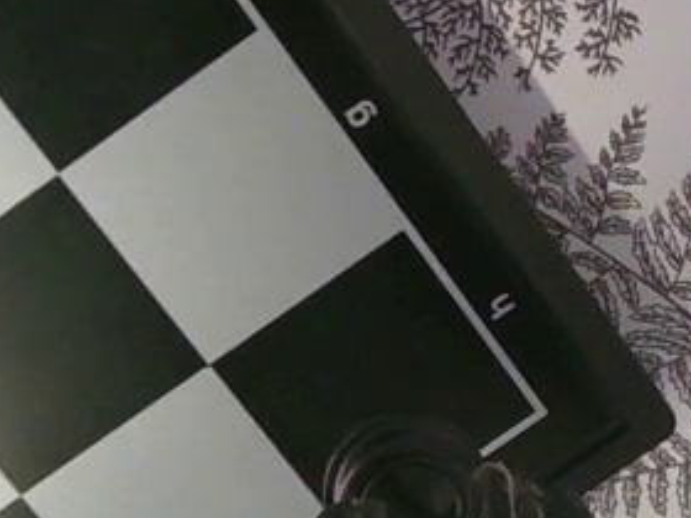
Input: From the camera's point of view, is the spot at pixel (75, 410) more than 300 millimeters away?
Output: Nope
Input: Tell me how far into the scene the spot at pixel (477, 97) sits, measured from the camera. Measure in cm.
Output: Approximately 15.2 centimeters
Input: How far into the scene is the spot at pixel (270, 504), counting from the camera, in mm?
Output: Approximately 149 millimeters
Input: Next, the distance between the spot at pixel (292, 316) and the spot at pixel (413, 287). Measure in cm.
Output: Approximately 1.6 centimeters
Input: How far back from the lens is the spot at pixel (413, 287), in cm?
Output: Approximately 14.1 centimeters
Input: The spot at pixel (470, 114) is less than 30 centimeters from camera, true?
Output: Yep
